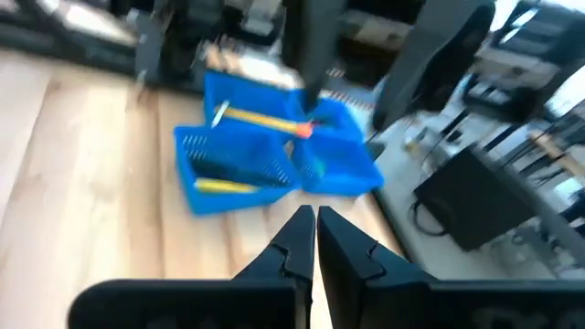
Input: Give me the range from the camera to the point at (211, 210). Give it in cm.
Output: Maybe 37.1 centimetres.
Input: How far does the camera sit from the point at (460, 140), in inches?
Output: I'd say 131.5 inches.
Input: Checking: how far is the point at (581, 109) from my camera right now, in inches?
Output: It's about 87.3 inches away.
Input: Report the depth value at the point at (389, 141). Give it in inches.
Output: 113.0 inches from the camera.
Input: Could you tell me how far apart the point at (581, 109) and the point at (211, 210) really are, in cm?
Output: ~299.0 centimetres
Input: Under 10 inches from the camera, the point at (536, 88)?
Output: Yep
